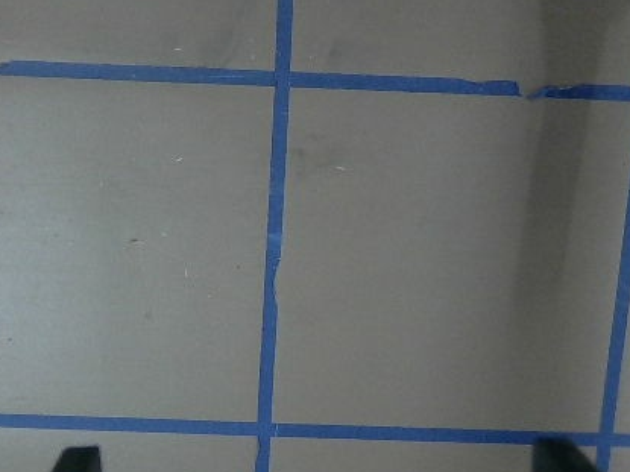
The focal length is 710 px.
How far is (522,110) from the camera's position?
0.47m

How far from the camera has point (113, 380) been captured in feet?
1.57

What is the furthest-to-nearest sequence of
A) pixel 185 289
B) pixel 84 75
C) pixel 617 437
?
1. pixel 617 437
2. pixel 185 289
3. pixel 84 75

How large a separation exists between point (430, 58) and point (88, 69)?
0.22 meters

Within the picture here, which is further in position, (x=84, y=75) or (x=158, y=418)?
(x=158, y=418)

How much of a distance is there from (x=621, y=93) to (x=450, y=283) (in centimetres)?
16.6

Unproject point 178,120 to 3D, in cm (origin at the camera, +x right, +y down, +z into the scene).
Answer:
(-8.9, -7.5, 45.0)

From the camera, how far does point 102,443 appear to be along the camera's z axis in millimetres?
487

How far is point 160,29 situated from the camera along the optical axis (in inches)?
17.27

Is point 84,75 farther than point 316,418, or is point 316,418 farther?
point 316,418

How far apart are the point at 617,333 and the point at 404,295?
0.489ft

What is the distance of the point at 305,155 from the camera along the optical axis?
46.2 centimetres

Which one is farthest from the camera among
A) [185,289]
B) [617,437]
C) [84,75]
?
[617,437]

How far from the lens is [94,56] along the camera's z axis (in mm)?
438

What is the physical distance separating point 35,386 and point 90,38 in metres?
0.24

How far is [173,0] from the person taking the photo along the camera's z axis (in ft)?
1.43

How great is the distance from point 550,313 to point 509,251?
53mm

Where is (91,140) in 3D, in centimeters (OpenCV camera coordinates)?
(-14.5, -6.2, 44.8)

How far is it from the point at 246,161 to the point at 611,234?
24.9 centimetres

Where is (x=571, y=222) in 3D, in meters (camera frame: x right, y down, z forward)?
(0.170, -0.010, 0.486)

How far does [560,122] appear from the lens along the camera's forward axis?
47.2 cm

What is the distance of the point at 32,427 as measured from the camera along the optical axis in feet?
1.58

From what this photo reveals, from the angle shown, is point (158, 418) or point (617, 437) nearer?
point (158, 418)
